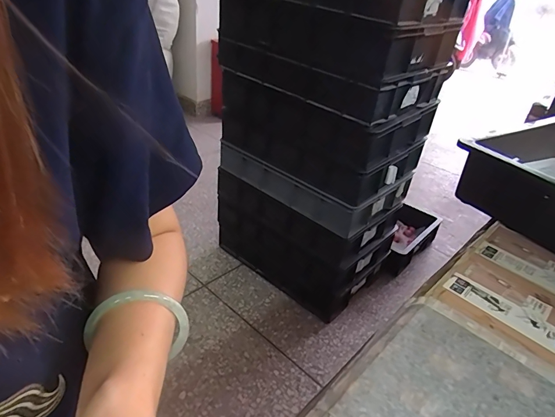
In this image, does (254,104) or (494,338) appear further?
(254,104)

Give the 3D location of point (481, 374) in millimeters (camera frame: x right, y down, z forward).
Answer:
(171, 139, 319)

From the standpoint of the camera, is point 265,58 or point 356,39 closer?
point 356,39

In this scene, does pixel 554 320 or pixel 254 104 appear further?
pixel 254 104

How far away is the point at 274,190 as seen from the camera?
4.363ft

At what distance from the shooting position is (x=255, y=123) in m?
1.297

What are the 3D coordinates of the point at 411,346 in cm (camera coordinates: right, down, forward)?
(11.8, 12.1, 33.6)

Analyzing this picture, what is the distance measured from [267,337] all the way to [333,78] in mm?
848

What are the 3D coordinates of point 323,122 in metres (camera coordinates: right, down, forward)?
(0.131, -0.245, 1.077)

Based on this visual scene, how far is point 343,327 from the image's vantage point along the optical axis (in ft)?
4.460

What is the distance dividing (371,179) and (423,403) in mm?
866

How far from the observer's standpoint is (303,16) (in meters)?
1.028

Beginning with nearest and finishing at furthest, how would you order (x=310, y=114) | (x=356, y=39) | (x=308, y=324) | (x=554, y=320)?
(x=554, y=320) → (x=356, y=39) → (x=310, y=114) → (x=308, y=324)

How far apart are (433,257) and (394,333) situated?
63.28 inches

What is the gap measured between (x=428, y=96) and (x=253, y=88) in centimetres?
56.0

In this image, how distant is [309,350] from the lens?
1260mm

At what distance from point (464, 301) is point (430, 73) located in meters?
0.913

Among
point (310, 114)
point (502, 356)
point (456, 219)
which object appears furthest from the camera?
point (456, 219)

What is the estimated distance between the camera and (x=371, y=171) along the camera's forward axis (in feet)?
3.524

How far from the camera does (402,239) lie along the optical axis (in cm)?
191.7

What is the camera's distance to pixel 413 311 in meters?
0.376

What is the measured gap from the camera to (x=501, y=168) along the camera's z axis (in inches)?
20.05

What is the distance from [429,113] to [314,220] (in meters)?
0.517
